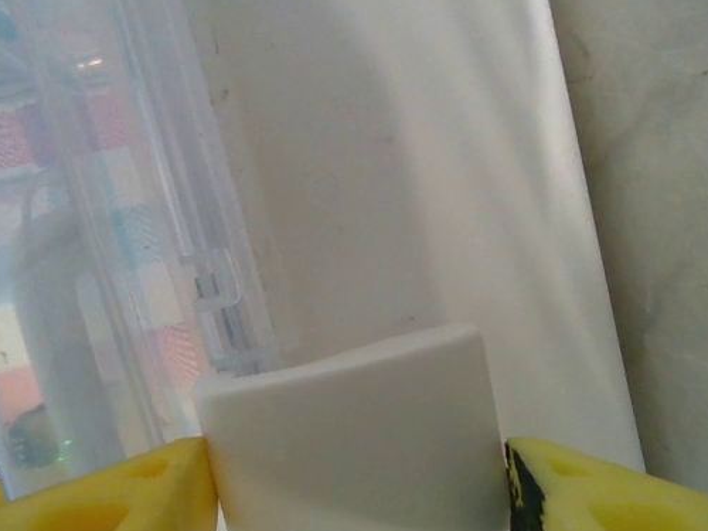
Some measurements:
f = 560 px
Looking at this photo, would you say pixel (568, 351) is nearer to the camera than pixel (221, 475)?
no
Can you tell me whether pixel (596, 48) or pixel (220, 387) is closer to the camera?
pixel (220, 387)
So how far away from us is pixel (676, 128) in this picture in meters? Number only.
0.094
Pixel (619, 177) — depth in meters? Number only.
0.112
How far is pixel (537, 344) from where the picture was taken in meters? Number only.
0.116
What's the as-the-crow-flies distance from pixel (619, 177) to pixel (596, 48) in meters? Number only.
0.026
